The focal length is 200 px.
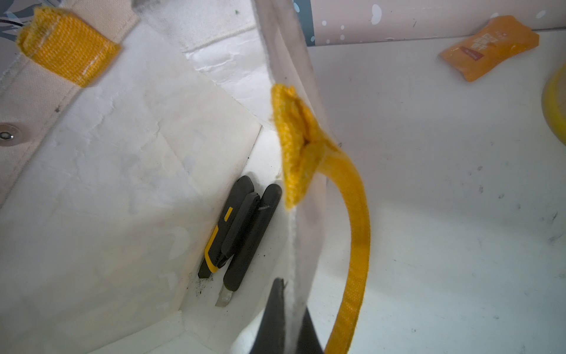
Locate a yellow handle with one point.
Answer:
[353, 229]

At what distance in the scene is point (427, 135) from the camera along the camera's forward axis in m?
0.268

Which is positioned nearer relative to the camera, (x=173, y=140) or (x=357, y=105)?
(x=173, y=140)

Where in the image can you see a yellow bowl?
(554,103)

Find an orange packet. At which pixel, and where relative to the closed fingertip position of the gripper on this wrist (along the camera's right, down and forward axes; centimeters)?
[490, 46], offset (27.9, -21.3, 17.2)

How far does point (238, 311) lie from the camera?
0.267m

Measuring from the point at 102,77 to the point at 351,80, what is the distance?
0.321 metres

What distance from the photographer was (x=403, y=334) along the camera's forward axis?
21.0cm

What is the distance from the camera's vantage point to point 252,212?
278mm

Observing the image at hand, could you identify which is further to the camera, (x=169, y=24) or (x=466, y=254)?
(x=466, y=254)

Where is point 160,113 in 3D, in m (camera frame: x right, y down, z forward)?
(-0.123, -0.058, 0.197)

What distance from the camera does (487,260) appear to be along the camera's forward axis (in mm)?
208

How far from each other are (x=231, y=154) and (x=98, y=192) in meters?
0.149

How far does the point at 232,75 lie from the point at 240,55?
22mm

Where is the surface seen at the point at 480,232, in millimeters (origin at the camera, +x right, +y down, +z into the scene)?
(216, 59, 218)

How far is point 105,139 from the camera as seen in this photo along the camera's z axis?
168 millimetres

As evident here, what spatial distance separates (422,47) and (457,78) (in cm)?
7.3

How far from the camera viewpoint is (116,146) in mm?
177

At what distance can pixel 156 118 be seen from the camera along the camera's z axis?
7.72 inches

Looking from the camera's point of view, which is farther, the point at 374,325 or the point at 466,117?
the point at 466,117
